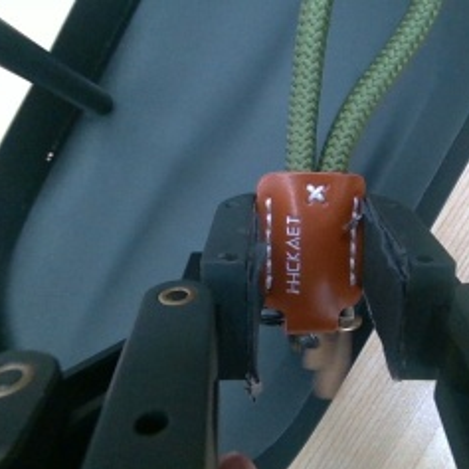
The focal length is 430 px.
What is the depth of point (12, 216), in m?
0.184
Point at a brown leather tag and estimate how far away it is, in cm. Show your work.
Position in the image: (307, 202)
Opposite edges: (311, 173), (311, 331)
Size in pixels = 331 − 173 = 158 px
Actual size ≈ 3.5 cm
Depth = focal length × actual size ÷ size in pixels = 430 × 3.5 ÷ 158 = 9.5 cm
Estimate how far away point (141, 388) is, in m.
0.055
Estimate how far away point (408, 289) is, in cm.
7.5
